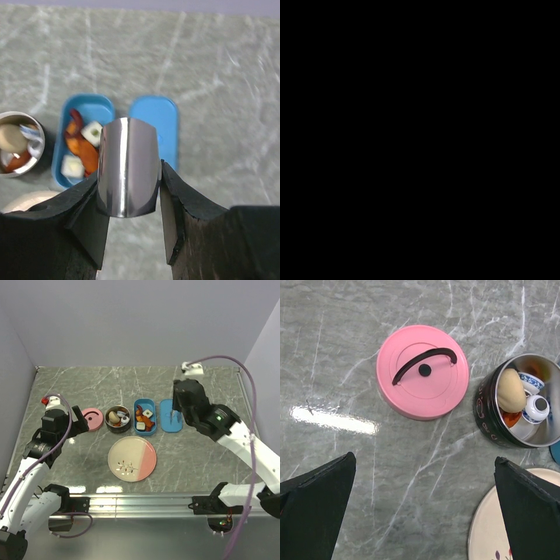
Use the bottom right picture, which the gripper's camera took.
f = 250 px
- Would the gripper have to move left or right to meet the round tin at (x=488, y=414)?
- Right
- Need to know: does aligning with the beige bun at (x=510, y=390) require a leftward move of the jaws? Write 1 for yes and 0 for no.
- 0
- how far in front of the tool tip is the beige bun at (x=510, y=390), along the approach
In cm, please.
- About 15.1 cm
